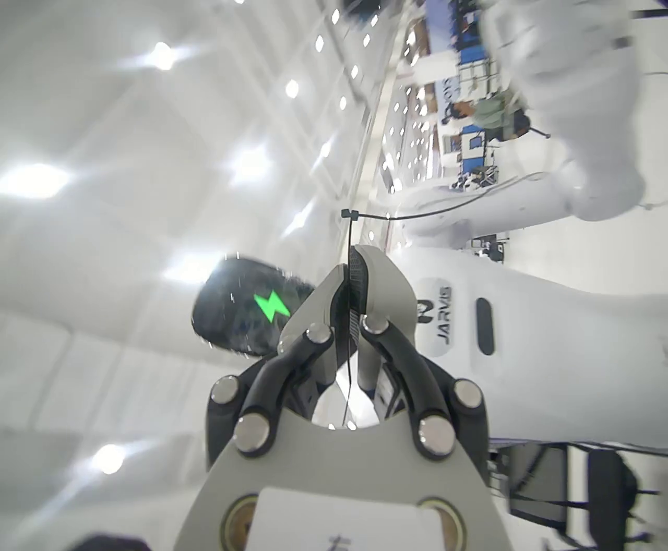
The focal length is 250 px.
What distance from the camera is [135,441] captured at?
315.1cm

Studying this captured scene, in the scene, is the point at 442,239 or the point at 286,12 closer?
the point at 442,239

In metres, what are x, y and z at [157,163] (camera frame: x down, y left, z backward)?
(-1.263, 2.247, -3.022)

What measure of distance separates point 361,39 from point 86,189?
5.463 meters

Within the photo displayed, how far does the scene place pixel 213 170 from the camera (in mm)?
3268

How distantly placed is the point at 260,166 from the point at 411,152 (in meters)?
3.822

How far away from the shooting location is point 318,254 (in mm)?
4806

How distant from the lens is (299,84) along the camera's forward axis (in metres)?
3.982

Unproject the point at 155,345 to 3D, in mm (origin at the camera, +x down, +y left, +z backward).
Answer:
(1118, 2465, -3281)

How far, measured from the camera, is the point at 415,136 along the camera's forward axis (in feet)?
18.910

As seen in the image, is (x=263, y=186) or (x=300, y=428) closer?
(x=300, y=428)

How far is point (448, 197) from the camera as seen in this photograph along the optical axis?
1.534ft

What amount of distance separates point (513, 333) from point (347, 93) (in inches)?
221.95

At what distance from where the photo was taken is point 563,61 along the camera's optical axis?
0.705 ft

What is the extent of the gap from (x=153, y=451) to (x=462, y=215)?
4.905m

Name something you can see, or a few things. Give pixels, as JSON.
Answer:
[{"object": "zip tie", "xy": [349, 228]}]

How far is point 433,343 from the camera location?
288 millimetres

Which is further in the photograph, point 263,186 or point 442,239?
point 263,186
